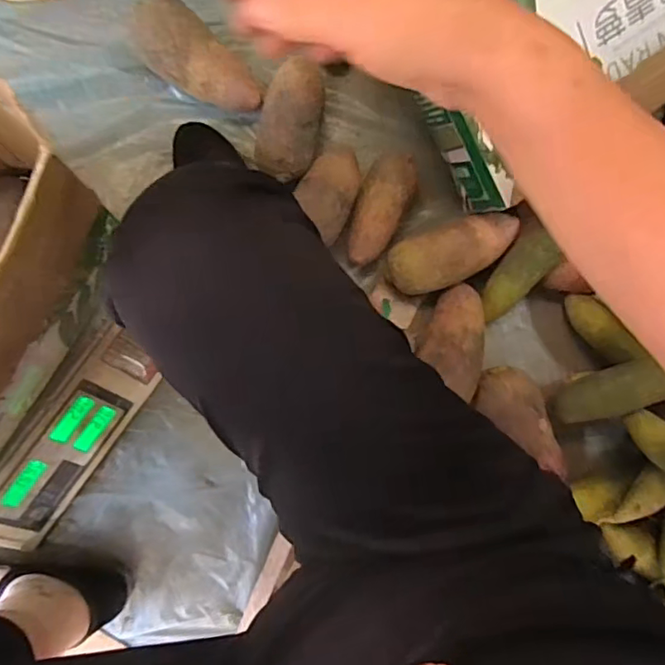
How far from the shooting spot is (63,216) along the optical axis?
1.236 feet

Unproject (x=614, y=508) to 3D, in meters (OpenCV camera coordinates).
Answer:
(0.352, 0.219, 0.685)

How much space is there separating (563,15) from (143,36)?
0.47m

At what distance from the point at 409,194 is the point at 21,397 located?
48.9 cm

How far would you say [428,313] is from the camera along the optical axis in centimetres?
73.9

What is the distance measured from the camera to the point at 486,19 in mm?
216

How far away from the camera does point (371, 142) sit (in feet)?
2.44

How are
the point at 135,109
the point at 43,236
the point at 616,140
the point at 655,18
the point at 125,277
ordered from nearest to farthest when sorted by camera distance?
the point at 616,140
the point at 125,277
the point at 43,236
the point at 655,18
the point at 135,109

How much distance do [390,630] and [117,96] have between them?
0.69 metres

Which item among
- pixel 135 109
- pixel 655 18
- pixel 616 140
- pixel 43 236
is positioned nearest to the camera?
pixel 616 140

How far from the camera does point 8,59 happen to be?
2.220 ft

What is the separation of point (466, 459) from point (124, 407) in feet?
1.46

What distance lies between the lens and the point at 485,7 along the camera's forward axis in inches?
8.43

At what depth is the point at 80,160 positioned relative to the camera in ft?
2.30

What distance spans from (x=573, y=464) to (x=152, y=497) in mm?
571

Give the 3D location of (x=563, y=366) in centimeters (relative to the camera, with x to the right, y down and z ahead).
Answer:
(30.4, 4.5, 72.3)

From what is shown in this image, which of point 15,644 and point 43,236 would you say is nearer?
point 43,236

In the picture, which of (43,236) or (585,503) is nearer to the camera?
(43,236)

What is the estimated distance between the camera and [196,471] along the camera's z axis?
0.67 m

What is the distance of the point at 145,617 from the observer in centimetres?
67.1

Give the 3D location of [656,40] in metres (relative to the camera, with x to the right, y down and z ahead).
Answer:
(0.363, -0.328, 0.616)

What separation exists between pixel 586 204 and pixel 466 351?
1.416 ft

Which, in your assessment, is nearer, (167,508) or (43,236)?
(43,236)
